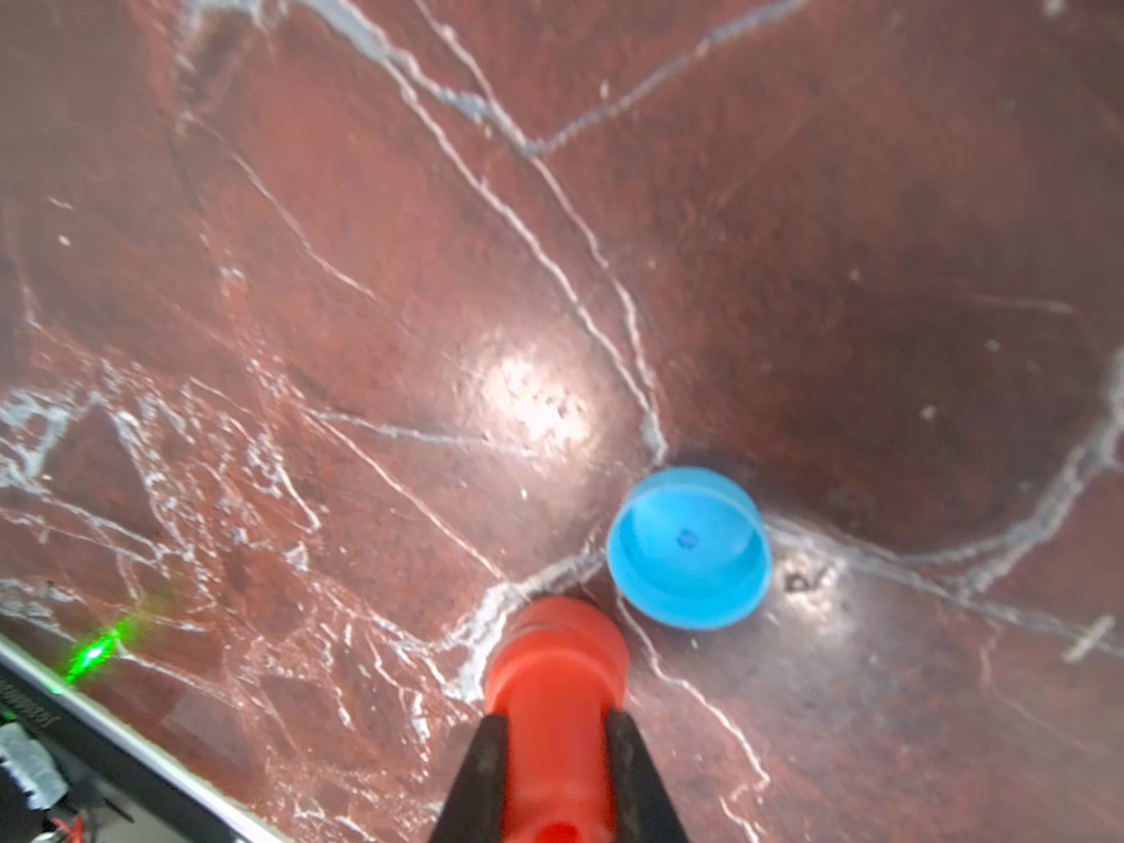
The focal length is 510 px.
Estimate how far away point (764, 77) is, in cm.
6.4
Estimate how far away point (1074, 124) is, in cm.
5.8
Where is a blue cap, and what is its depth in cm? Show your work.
Pixel: (688, 554)
Edge pixels: (607, 548), (769, 548)
Size in the image = 769 − 607 = 162 px
True size ≈ 2.7 cm
Distance from the camera = focal length × true size / size in the image = 510 × 2.7 / 162 = 8.5 cm
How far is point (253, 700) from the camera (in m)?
0.160
